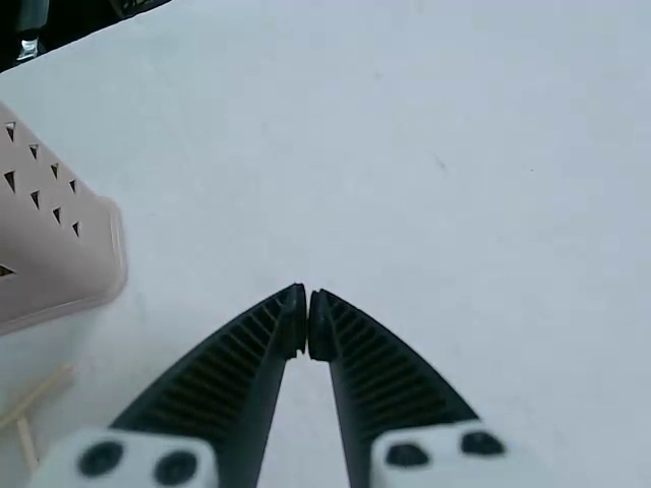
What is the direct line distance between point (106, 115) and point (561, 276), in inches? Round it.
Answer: 13 inches
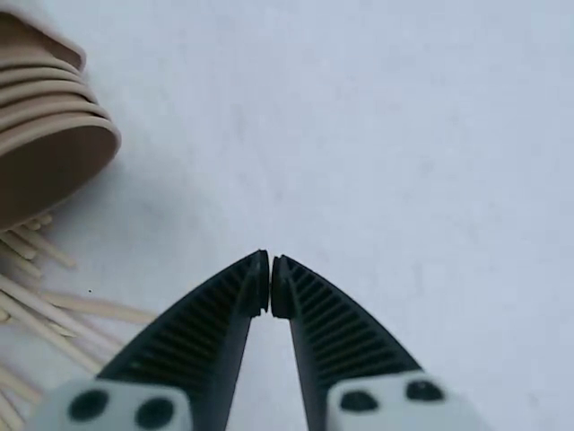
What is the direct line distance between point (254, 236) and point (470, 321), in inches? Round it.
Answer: 5 inches
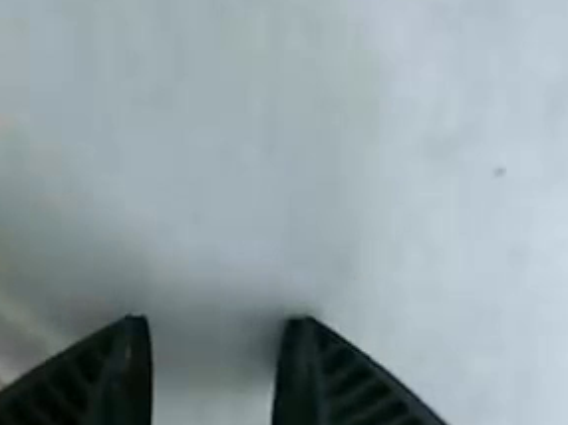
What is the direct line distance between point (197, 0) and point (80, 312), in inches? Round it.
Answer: 2 inches
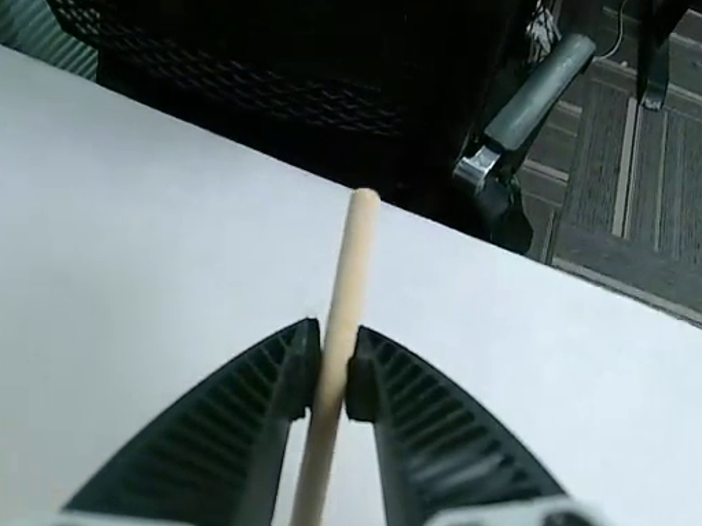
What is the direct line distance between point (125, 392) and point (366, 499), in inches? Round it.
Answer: 5 inches
